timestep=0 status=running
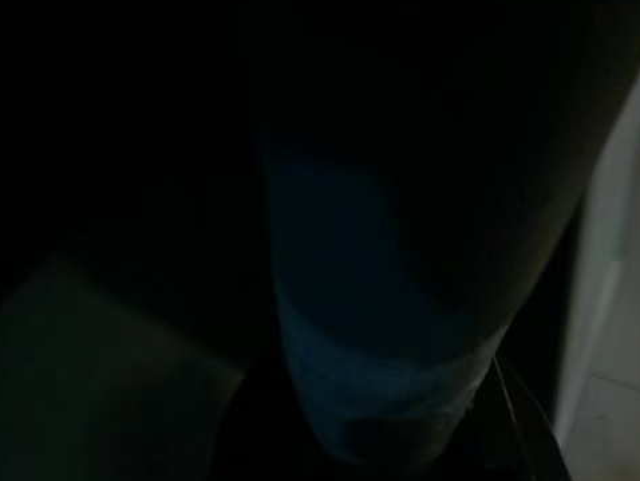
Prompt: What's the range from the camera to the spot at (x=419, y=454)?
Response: Around 7.0 cm

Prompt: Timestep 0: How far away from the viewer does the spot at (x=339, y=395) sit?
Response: Around 6.1 cm

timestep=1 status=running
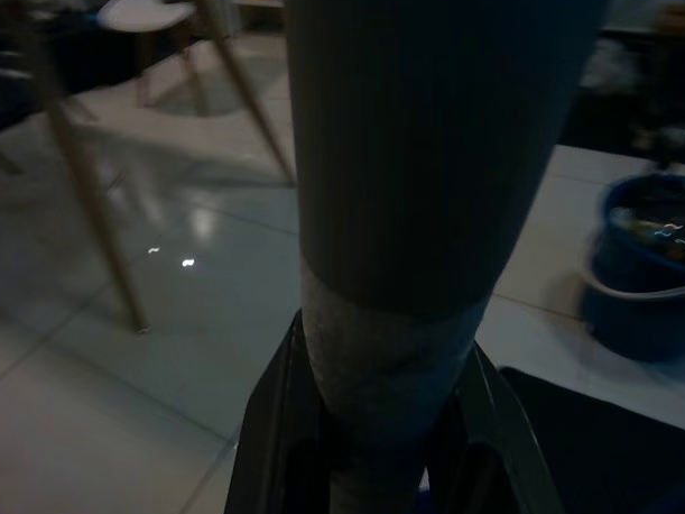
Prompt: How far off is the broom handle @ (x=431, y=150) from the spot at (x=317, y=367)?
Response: Around 3.4 cm

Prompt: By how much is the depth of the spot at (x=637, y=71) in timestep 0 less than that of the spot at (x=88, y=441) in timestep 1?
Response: 80.8 cm

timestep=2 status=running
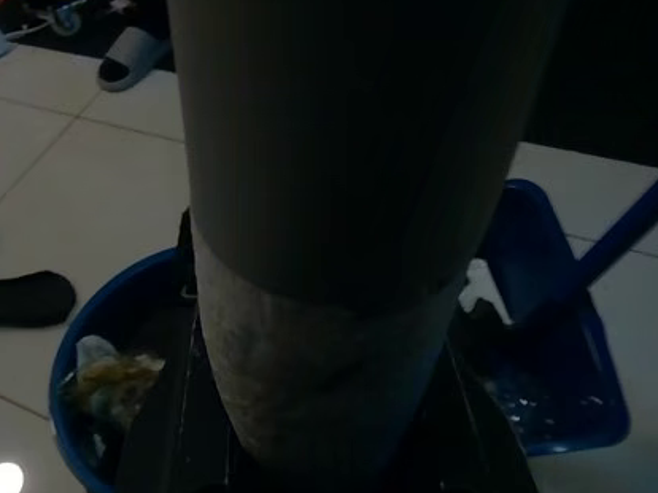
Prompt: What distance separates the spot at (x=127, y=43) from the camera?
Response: Around 131.9 cm

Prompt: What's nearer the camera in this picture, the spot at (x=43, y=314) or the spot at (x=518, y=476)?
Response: The spot at (x=518, y=476)

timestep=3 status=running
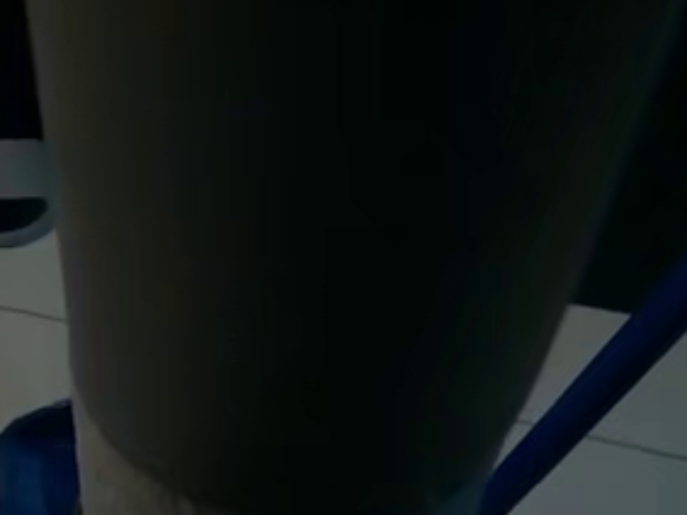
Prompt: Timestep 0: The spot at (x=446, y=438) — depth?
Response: Around 7.2 cm

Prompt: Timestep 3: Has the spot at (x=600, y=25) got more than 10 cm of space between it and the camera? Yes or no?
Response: No

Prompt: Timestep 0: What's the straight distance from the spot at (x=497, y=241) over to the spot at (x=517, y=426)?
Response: Around 3.1 cm

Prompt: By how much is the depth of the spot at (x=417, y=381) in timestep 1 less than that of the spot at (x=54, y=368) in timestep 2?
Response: 54.4 cm

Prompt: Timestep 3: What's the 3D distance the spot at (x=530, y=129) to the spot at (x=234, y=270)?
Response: Around 2.4 cm

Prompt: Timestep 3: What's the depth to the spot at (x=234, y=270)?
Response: Around 6.1 cm

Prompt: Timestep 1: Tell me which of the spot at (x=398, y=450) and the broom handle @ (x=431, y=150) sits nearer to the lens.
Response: The broom handle @ (x=431, y=150)

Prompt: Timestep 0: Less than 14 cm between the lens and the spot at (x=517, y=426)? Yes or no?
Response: Yes

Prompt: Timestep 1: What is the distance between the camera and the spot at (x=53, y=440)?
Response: Around 86.3 cm

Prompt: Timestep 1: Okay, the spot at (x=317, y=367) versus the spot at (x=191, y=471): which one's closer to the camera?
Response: The spot at (x=317, y=367)

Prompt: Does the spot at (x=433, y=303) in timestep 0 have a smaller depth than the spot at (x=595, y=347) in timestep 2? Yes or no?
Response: Yes

